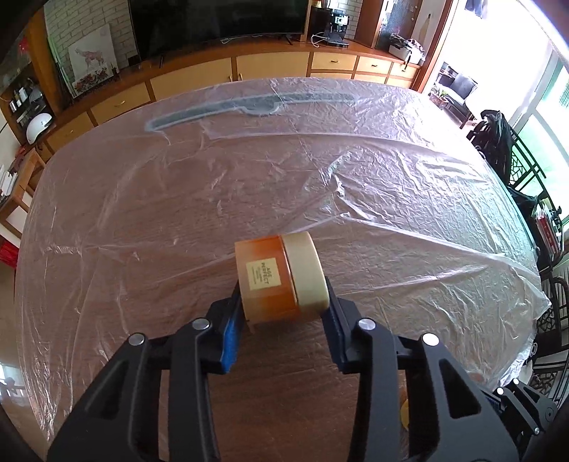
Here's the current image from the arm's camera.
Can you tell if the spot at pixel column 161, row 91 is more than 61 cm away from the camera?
Yes

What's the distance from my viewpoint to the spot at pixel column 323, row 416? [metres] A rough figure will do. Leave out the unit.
0.09

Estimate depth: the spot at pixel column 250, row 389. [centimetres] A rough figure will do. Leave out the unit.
10

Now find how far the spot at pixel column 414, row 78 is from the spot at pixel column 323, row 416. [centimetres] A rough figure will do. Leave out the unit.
278

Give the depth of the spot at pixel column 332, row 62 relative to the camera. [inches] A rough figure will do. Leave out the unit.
51

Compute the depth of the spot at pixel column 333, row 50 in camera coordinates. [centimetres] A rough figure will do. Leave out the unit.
121

